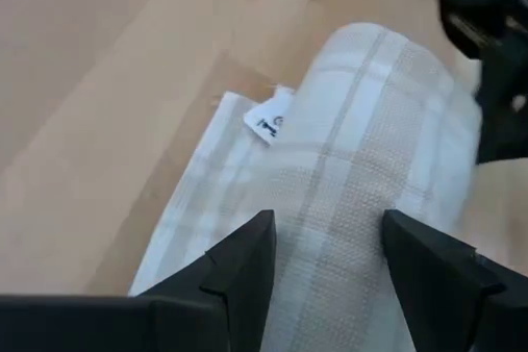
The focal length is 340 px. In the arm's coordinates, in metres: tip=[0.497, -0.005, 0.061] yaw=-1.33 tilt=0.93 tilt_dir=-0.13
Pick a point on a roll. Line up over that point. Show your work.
Roll: pixel (380, 139)
Spot straight below the gripper: (326, 234)
Offset right in the picture: about 0.019 m
Offset up in the picture: about 0.037 m
Picture right, in the arm's axes = (cos(yaw), sin(yaw)) = (cos(-1.33), sin(-1.33)) = (0.238, -0.971)
Picture up, in the arm's axes = (-sin(yaw), cos(yaw)) = (0.971, 0.238)
Move = offset right * picture right + offset up * picture up = 0.019 * (0.238, -0.971) + 0.037 * (0.971, 0.238) = (0.040, -0.010) m
New position = tip + move = (0.497, -0.005) + (0.040, -0.010) = (0.537, -0.015) m
Length of the move = sqrt(0.040^2 + (-0.010)^2) = 0.041 m
Already lined up (within 0.02 m)? 0.041 >= 0.02, so no
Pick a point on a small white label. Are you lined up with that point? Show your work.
Small white label: pixel (265, 115)
Spot straight below the gripper: (326, 234)
Offset right in the picture: about -0.008 m
Offset up in the picture: about 0.079 m
Picture right, in the arm's axes = (cos(yaw), sin(yaw)) = (cos(-1.33), sin(-1.33)) = (0.238, -0.971)
Picture up, in the arm's axes = (-sin(yaw), cos(yaw)) = (0.971, 0.238)
Move = offset right * picture right + offset up * picture up = -0.008 * (0.238, -0.971) + 0.079 * (0.971, 0.238) = (0.075, 0.027) m
New position = tip + move = (0.497, -0.005) + (0.075, 0.027) = (0.572, 0.022) m
Length of the move = sqrt(0.075^2 + 0.027^2) = 0.080 m
Lined up (within 0.02 m)? 0.080 >= 0.02, so no
